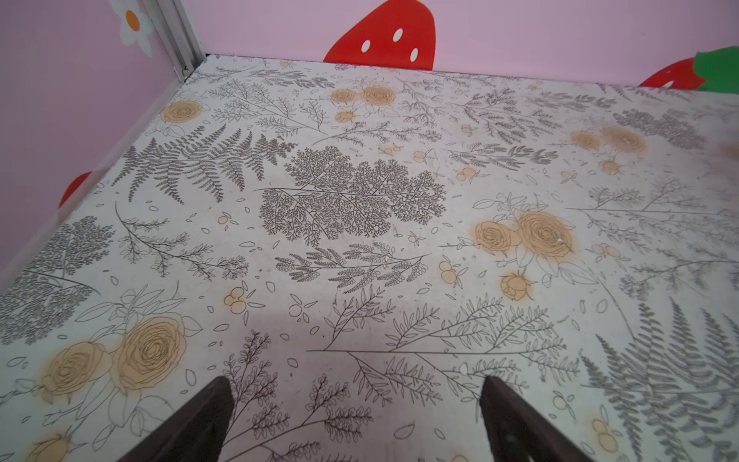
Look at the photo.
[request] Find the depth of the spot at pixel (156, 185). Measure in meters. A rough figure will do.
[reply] That's 0.22 m.
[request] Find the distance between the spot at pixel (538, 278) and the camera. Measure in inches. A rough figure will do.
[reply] I'd say 7 in.
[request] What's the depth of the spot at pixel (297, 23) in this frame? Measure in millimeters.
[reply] The spot at pixel (297, 23) sits about 346 mm away.
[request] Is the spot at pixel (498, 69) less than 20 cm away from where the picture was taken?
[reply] no
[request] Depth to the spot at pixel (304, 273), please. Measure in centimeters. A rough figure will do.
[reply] I'd estimate 18 cm.
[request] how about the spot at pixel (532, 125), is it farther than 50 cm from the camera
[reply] no
